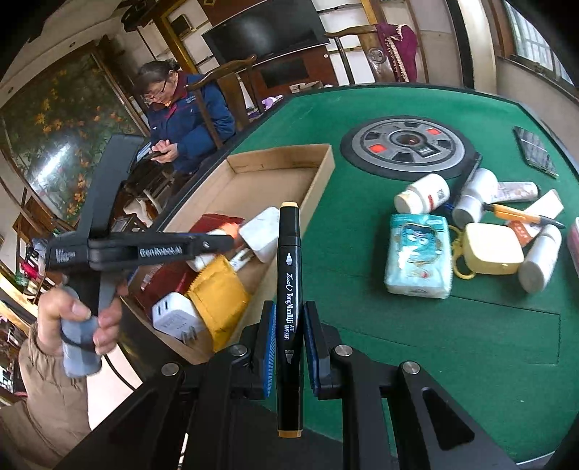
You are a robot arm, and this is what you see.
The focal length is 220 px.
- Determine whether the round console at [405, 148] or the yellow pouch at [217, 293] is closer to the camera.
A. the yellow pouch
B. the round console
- A.
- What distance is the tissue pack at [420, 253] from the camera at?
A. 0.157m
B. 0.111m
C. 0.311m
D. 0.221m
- A.
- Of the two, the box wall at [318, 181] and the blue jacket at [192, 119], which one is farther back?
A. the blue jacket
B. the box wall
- A.
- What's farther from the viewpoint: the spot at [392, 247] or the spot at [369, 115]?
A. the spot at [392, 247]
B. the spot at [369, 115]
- B.
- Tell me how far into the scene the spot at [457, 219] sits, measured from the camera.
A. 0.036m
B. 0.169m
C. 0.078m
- B.
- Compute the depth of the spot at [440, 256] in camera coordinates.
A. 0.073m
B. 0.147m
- B.
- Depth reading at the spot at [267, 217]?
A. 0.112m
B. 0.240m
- B.
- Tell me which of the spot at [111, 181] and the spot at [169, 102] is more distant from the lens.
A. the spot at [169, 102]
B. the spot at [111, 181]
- A.
